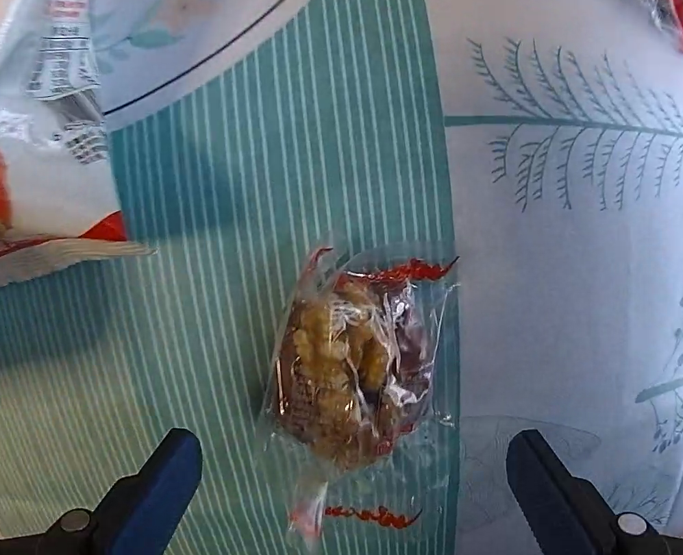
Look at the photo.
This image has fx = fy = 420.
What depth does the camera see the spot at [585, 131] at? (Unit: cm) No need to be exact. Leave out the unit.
13

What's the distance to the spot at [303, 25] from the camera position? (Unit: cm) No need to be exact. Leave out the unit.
11

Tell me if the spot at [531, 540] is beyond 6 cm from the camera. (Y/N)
Y

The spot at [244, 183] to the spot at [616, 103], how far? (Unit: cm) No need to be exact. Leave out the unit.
14

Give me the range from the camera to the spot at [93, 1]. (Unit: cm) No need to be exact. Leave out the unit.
10

